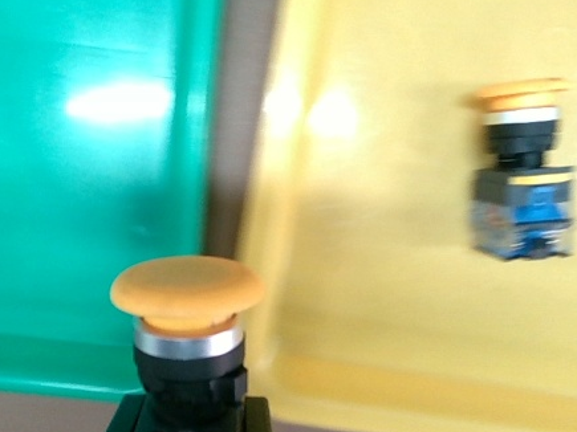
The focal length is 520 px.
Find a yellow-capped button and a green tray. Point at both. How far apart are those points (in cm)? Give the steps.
Yellow-capped button: at (191, 296), depth ≈ 12.8 cm
Green tray: at (8, 77), depth ≈ 24.6 cm
Difference in the image plane ≈ 13.5 cm
Depth difference = 24.6 - 12.8 = 11.8 cm
Total distance = √(difference in the image plane² + depth difference²) = √(13.5² + 11.8²) = 17.9 cm
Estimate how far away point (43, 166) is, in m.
0.253
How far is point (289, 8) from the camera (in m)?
0.211
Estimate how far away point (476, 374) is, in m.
0.273
